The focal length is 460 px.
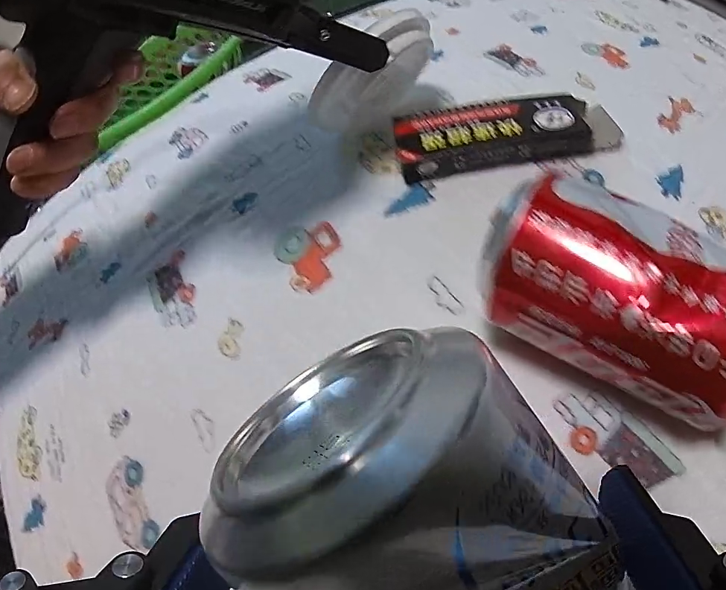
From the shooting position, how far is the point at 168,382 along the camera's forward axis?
0.22m

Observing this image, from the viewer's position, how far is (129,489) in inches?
7.47

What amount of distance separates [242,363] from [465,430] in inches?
6.33

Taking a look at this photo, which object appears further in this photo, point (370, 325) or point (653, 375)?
point (370, 325)

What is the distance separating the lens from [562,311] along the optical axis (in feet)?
0.44

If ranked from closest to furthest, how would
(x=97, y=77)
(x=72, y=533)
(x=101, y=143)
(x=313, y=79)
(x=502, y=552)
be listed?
(x=502, y=552), (x=97, y=77), (x=72, y=533), (x=313, y=79), (x=101, y=143)

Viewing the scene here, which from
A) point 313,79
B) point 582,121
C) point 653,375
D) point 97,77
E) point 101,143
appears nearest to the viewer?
point 653,375

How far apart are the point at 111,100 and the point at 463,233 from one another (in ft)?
0.60

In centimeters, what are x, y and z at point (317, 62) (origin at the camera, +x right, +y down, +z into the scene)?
(-4.5, -20.1, 36.0)

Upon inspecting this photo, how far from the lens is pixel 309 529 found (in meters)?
0.07

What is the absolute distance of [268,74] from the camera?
371 millimetres

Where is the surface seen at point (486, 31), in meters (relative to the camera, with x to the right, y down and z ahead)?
(0.097, -0.232, 0.340)

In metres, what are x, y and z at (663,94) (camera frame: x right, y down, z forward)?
(0.207, -0.153, 0.256)

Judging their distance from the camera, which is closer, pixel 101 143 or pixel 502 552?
pixel 502 552

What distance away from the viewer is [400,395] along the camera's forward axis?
0.08m

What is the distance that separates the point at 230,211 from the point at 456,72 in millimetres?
188

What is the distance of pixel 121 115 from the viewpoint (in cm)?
55.7

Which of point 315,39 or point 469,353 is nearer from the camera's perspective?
point 469,353

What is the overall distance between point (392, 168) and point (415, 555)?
0.744 ft

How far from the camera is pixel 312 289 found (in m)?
0.22

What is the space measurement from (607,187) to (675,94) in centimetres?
13.4

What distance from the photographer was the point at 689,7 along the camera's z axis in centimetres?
34.8

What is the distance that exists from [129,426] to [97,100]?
0.16m
